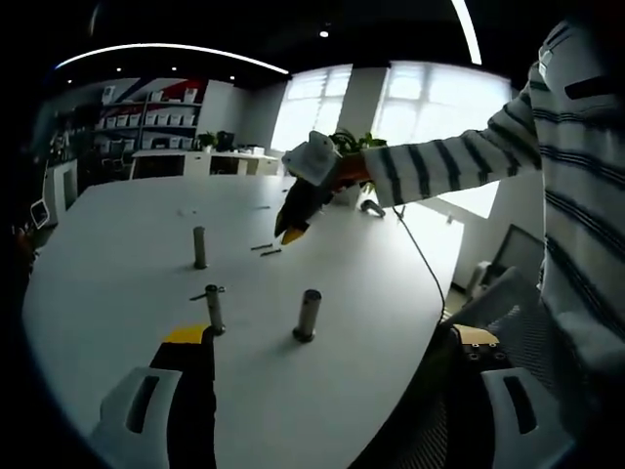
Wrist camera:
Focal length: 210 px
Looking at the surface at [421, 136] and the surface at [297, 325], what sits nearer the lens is the surface at [297, 325].
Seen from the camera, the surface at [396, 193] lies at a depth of 0.32 metres.
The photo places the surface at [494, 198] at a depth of 1.67 metres.
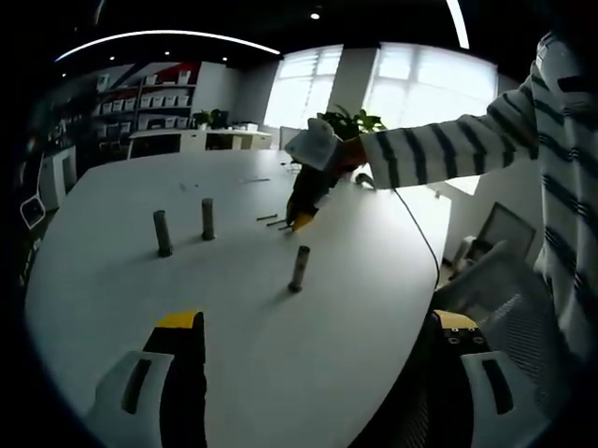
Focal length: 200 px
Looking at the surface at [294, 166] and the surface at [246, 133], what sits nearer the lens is the surface at [294, 166].
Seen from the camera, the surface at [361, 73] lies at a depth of 2.16 metres.
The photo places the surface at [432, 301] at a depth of 0.29 metres.
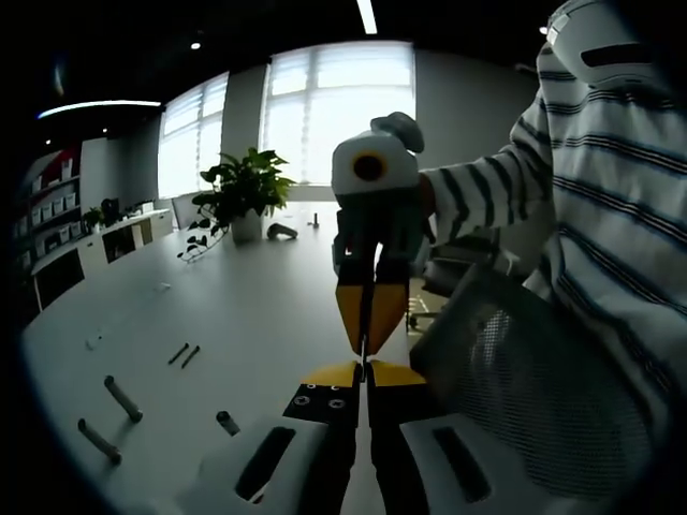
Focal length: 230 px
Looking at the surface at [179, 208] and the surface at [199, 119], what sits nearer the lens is the surface at [179, 208].
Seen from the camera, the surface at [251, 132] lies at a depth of 2.16 metres.
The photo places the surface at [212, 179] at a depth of 0.68 metres.
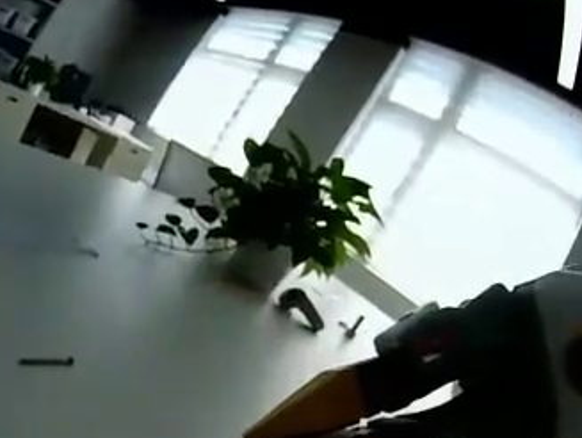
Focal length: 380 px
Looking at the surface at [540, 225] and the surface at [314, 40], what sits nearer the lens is the surface at [540, 225].
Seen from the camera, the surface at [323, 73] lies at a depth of 3.01 metres.
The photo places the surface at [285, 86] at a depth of 3.31 metres.
